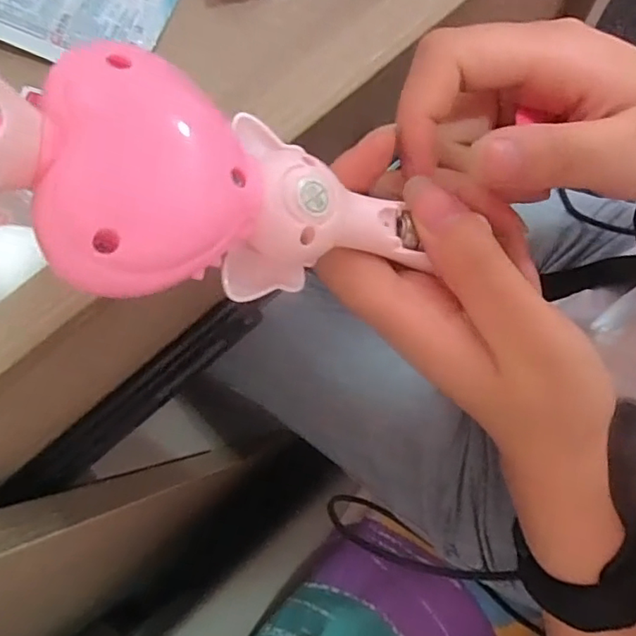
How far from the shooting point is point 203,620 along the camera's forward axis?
55.9 centimetres

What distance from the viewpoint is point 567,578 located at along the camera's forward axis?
0.656 ft

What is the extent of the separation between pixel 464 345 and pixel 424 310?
0.015 m

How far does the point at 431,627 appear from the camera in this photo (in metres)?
0.441

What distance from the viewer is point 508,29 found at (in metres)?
0.145

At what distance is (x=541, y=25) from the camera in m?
0.146

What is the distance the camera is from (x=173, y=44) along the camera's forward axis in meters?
0.289

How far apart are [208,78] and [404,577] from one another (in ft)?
1.361

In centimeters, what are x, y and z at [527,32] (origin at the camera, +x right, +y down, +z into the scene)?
(6.1, -8.1, 14.5)

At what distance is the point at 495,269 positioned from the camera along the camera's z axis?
143 mm

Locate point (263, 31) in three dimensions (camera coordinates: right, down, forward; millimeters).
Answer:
(-25, -149, 286)

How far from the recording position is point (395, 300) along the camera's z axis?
0.496 ft

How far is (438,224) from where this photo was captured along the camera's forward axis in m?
0.148

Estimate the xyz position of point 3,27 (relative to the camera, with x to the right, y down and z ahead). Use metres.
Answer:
(-0.151, -0.143, 0.290)
